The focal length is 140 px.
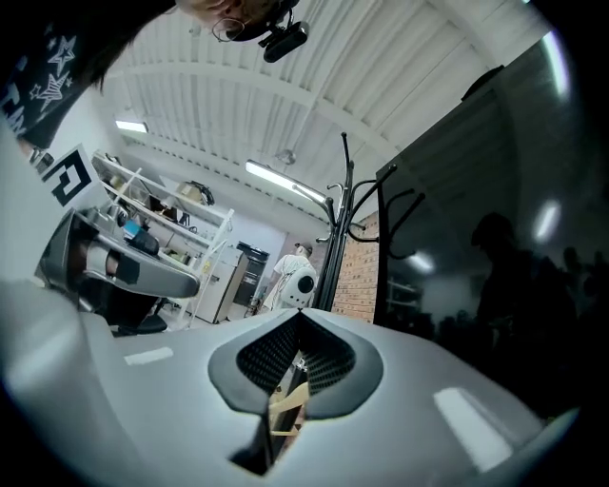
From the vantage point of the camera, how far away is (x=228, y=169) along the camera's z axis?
217.2 centimetres

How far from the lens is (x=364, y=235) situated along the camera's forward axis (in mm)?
1642

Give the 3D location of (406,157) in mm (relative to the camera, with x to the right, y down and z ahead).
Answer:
(346, -272, 373)

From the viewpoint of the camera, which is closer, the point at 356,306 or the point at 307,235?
the point at 356,306

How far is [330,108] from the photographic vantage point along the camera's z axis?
40.41 inches

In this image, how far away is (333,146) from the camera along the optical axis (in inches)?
56.74

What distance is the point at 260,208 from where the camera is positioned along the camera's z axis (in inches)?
96.98

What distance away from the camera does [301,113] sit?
3.934 ft

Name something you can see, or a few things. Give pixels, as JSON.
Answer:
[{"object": "hanger", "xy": [285, 404]}]

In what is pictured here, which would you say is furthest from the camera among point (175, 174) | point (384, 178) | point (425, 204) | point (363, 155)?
point (175, 174)

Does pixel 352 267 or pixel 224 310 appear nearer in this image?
pixel 352 267

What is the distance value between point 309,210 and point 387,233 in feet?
7.487

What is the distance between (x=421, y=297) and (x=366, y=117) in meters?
1.583

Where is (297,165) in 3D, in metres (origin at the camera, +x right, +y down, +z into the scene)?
(-0.062, -1.014, 1.816)

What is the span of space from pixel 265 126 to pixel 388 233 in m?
1.813

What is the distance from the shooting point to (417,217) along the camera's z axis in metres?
0.293

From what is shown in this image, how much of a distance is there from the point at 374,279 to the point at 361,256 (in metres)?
0.363

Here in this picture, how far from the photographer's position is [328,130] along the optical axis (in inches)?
51.13
